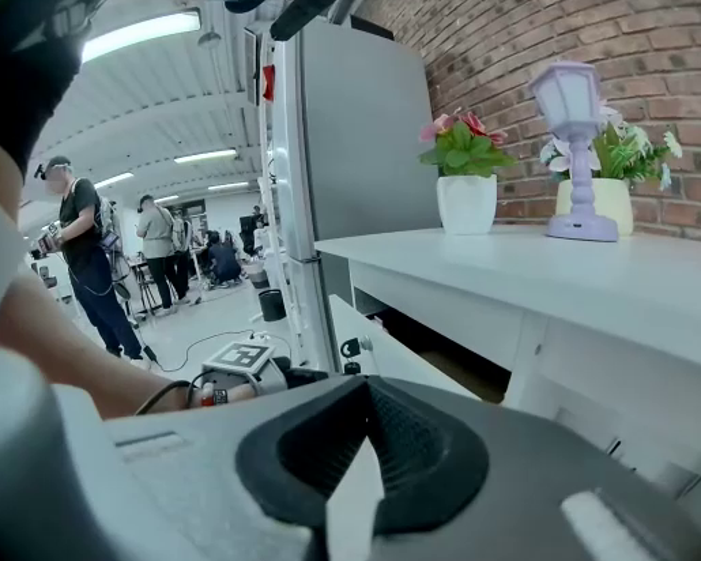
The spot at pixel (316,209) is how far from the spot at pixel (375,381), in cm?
51.8 cm
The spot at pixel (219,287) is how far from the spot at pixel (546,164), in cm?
414.7 cm
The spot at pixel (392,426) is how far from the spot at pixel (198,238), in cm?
555.1 cm
